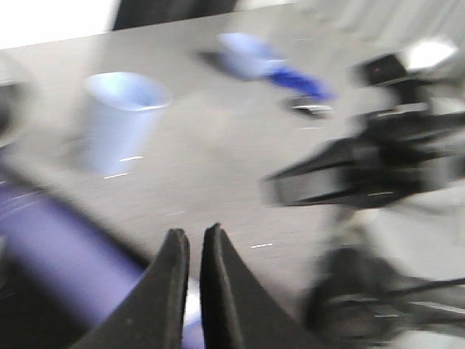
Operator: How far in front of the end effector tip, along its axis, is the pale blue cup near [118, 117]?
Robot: About 348 mm
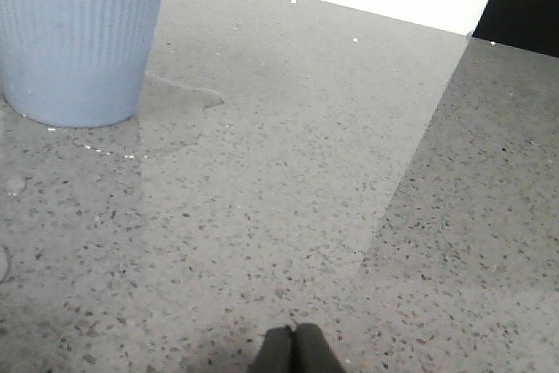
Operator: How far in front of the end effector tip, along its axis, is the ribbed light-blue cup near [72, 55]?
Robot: About 105 mm
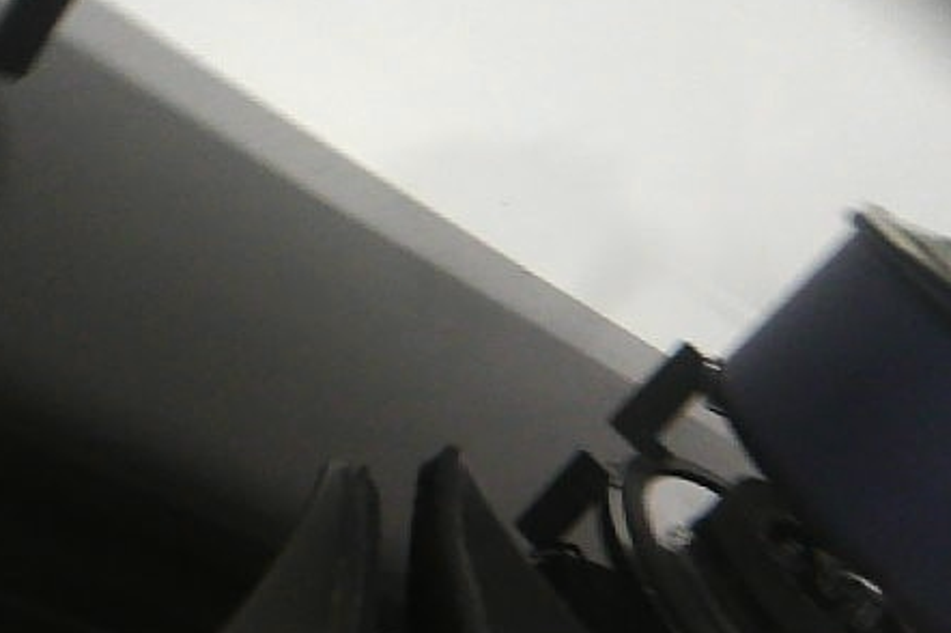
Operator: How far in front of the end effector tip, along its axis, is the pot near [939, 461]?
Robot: About 189 mm
